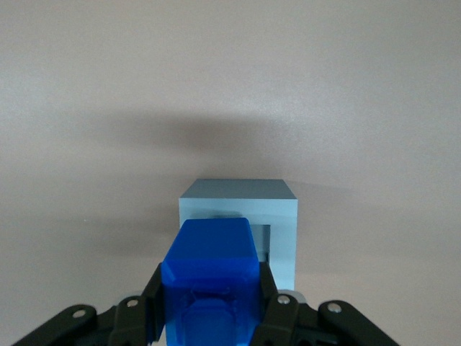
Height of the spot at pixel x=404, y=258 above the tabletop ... 0.0 cm
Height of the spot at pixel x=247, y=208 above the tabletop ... 8.0 cm
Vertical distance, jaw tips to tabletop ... 13.9 cm
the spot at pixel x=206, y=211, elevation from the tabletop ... 8.0 cm
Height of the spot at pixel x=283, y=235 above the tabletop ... 7.9 cm
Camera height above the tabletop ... 28.4 cm
